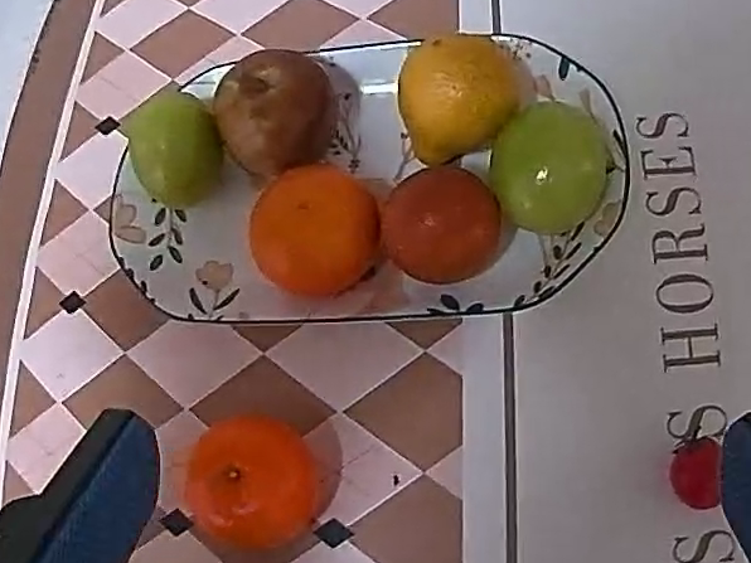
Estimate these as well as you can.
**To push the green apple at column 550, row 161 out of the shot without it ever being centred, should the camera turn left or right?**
Left

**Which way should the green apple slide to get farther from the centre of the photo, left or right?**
Right

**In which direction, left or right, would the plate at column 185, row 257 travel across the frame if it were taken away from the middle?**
Left

